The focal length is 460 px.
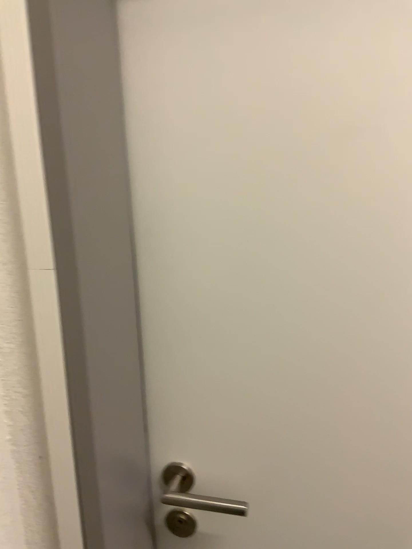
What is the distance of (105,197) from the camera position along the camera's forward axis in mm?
606

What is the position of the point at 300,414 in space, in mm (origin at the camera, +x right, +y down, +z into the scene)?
(140, 214, 674)

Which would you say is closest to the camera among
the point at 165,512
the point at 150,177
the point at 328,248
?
the point at 328,248

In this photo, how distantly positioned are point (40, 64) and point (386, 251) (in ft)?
1.54

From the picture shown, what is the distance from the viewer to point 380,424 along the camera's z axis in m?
0.64

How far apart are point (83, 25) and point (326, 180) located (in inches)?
13.7

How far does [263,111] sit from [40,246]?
33cm

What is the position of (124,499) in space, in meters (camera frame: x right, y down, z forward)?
(-0.12, 0.35, 0.70)

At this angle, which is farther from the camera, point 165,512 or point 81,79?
point 165,512

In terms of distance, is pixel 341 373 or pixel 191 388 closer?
pixel 341 373

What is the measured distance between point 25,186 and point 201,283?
0.89 feet

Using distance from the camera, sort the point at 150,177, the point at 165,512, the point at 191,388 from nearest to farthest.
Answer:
the point at 150,177 → the point at 191,388 → the point at 165,512

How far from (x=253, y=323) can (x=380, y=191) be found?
249mm

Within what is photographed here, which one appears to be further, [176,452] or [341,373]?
[176,452]

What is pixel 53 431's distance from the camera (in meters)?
0.60

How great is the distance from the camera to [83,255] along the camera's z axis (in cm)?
55

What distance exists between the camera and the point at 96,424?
23.5 inches

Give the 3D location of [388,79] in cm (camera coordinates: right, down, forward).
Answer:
(22, -23, 55)

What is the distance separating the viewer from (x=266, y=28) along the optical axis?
1.89 ft

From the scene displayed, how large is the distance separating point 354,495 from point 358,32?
0.63 metres

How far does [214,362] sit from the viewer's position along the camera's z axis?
0.69 m

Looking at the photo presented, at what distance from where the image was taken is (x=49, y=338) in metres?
0.57

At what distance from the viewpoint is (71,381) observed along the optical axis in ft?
1.89
